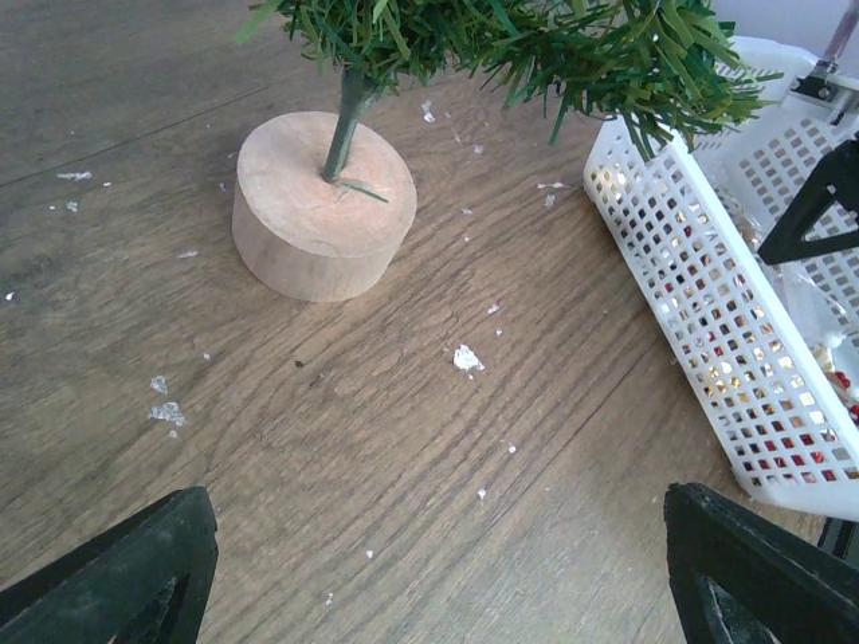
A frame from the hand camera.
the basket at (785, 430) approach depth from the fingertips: 17 centimetres.
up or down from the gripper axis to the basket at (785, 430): Down.
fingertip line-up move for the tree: Right by 5 centimetres, then up by 8 centimetres.
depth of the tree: 12 centimetres.
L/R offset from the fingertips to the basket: Right by 20 centimetres.
